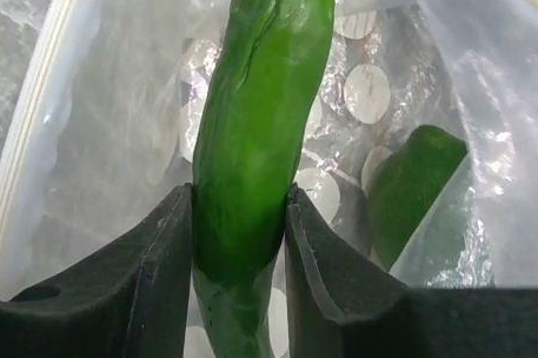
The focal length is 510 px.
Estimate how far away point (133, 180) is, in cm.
22.5
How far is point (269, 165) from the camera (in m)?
0.13
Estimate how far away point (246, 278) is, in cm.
13.5
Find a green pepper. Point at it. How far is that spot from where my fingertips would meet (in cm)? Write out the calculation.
Where the fingertips would meet: pixel (239, 202), depth ≈ 14.9 cm
Green pepper: pixel (279, 31), depth ≈ 12.3 cm
Ahead = object depth − fingertip depth = 12.3 − 14.9 = -2.6 cm
Right of the fingertips ≈ 1.1 cm
Down from the fingertips ≈ -4.4 cm
Distance = √(ahead² + right² + down²) = √((-2.6)² + 1.1² + (-4.4)²) = 5.2 cm
